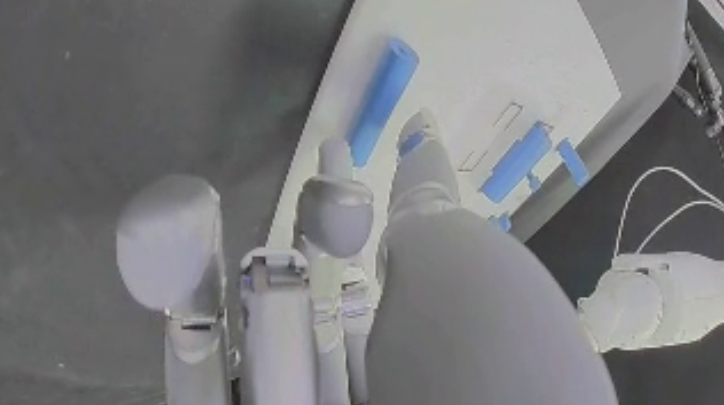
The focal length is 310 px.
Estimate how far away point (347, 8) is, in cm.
10.3
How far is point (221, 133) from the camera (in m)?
0.113
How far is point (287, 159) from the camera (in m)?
0.145
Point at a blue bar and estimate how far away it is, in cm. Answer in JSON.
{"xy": [530, 149], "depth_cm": 21.1}
